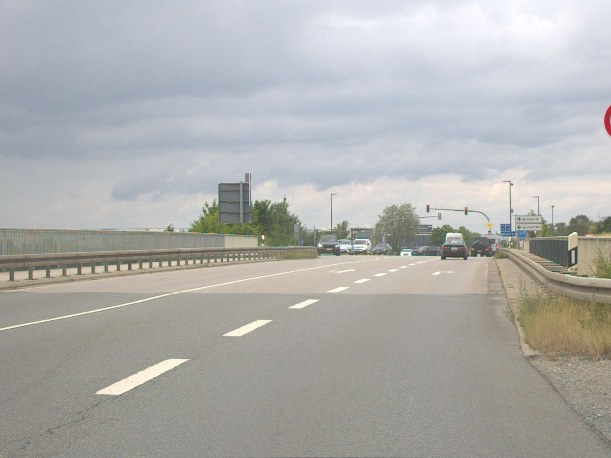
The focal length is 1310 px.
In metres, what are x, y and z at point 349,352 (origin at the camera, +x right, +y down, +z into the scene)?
(0.50, 1.41, 15.11)

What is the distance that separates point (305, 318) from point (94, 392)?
923 cm

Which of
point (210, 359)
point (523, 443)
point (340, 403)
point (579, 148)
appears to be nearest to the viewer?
point (523, 443)

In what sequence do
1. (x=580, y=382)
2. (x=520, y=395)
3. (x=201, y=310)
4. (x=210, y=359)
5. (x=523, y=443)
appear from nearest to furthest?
(x=523, y=443), (x=520, y=395), (x=580, y=382), (x=210, y=359), (x=201, y=310)

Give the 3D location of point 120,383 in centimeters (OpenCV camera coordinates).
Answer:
(-169, 140, 1198)

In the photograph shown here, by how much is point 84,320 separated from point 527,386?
365 inches

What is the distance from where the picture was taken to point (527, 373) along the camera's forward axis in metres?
13.1

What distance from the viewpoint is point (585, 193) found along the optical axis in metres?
16.6

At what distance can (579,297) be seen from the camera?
59.0 ft

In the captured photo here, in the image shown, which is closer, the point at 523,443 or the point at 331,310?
the point at 523,443

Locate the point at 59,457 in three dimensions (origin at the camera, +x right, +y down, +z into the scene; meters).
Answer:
(-1.55, 1.44, 8.29)

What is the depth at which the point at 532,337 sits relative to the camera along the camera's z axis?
16.0 meters

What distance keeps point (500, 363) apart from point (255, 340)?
3.73 metres

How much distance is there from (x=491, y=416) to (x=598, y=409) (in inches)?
48.7

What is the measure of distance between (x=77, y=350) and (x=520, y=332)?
618 centimetres

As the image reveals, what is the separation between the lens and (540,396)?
36.8 ft

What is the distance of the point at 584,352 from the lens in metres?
14.2

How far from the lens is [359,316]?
68.2 feet

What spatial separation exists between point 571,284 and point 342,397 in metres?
8.56

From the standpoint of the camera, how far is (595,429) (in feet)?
31.2

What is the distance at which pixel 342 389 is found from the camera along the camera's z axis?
11.8 meters

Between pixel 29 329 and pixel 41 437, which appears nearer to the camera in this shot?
pixel 41 437

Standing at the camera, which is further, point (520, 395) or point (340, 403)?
point (520, 395)
